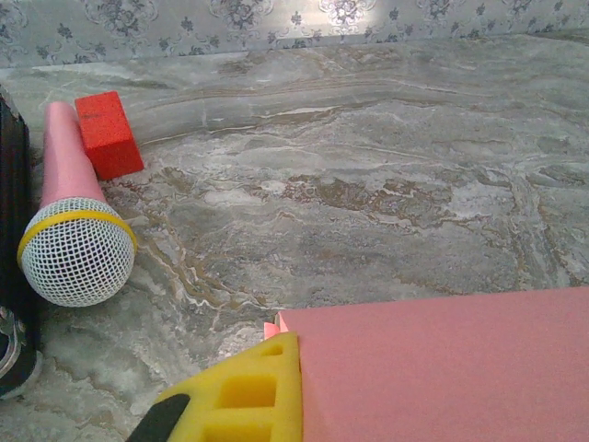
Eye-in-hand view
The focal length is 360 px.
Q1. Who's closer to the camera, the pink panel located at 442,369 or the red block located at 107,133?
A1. Looks like the pink panel.

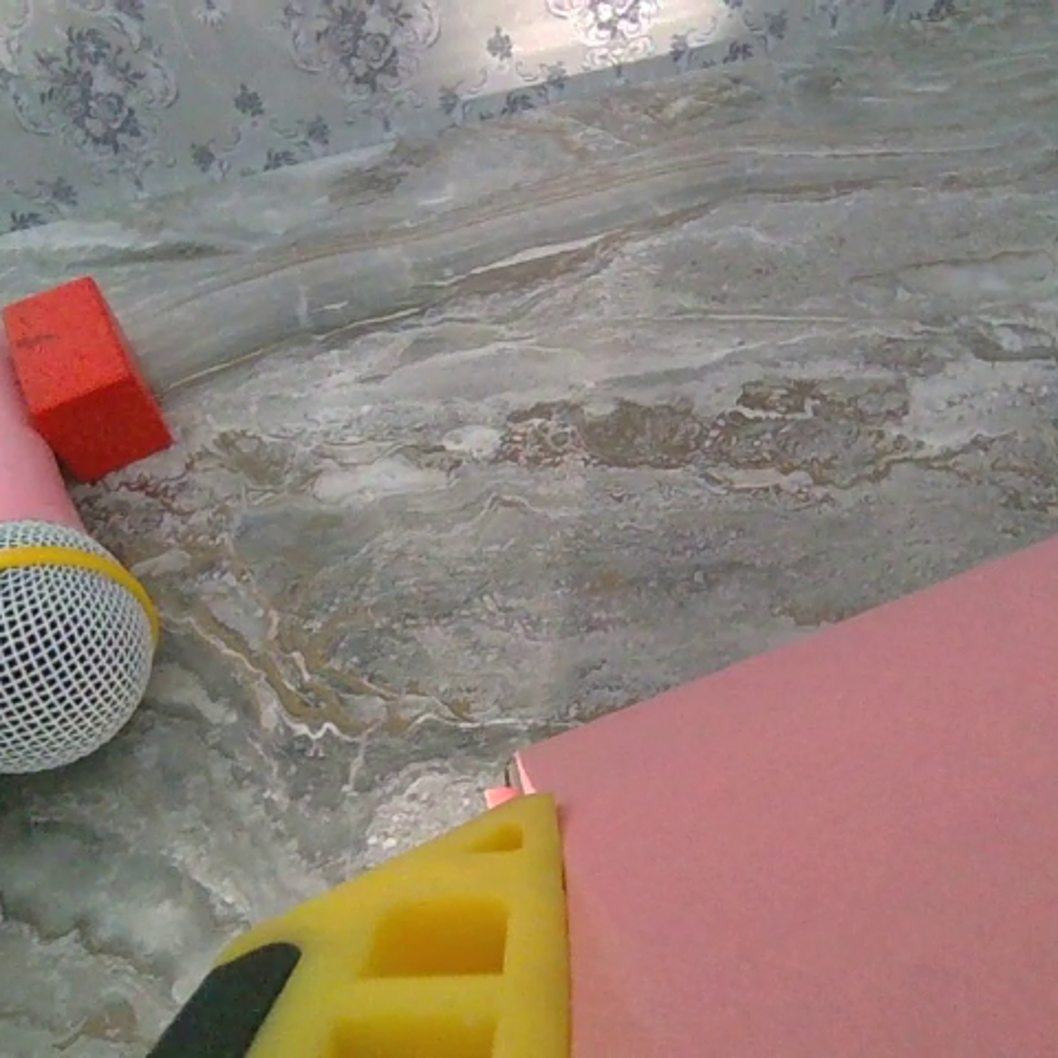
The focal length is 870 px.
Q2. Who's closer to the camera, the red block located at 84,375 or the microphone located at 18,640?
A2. Looks like the microphone.

